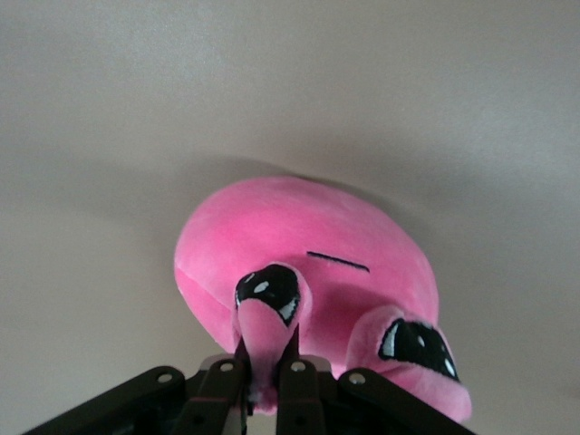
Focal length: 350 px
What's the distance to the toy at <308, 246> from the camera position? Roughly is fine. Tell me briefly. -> From where the picture was taken, the toy at <308, 246> is about 20 centimetres away.
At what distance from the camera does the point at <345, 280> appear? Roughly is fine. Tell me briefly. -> From where the picture was taken, the point at <345, 280> is about 19 centimetres away.
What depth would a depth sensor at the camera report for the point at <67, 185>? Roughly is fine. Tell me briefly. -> The point at <67, 185> appears at a camera distance of 30 centimetres.
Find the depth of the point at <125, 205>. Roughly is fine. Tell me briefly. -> The point at <125, 205> appears at a camera distance of 31 centimetres.
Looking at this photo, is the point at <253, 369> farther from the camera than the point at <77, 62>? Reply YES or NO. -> NO
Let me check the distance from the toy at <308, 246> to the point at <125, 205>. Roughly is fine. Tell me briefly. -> Between the toy at <308, 246> and the point at <125, 205>, the distance is 19 centimetres.
